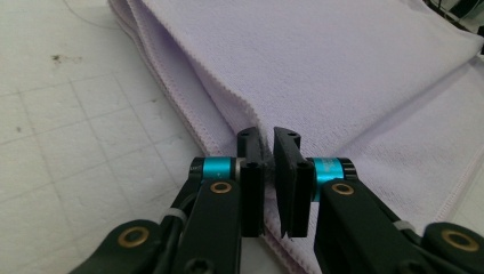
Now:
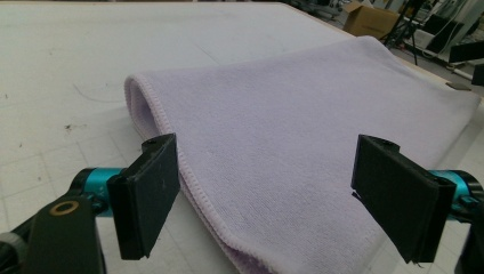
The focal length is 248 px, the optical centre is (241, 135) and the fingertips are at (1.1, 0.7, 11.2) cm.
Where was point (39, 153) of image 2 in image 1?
[16, 92]
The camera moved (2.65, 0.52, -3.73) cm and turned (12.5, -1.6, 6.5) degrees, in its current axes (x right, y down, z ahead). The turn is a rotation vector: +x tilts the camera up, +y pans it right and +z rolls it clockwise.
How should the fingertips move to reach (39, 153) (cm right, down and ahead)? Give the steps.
Match in image 1: (16, 92)
Lens distortion: small
Without the rotation = (16, 92) rotated by (-12.5, 1.6, -6.5) degrees = (29, 171)
Parallax in y = 171 − 153 = 18 px
Pixels from centre = 171 − 135 = 36 px
Depth = (focal length × move down − pixels from centre × move ahead) ÷ parallax = (248 × 0.52 − 36 × (-3.73)) ÷ 18 = (128.96 − (-134.28)) ÷ 18 = 263.24 ÷ 18 = 14.6 cm
Right of the camera = (x − centre x) × depth ÷ focal length = (39 − 241) × 14.6 ÷ 248 = -11.9 cm
Down from the camera = (y − centre y) × depth ÷ focal length = (153 − 135) × 14.6 ÷ 248 = 1.1 cm
Offset = (right, down, depth) − fingertips = (-11.9, 1.1, 14.6) − (1.1, 0.7, 11.2) = (-13.0, 0.4, 3.4) cm
Would the fingertips close on that exact spot? no
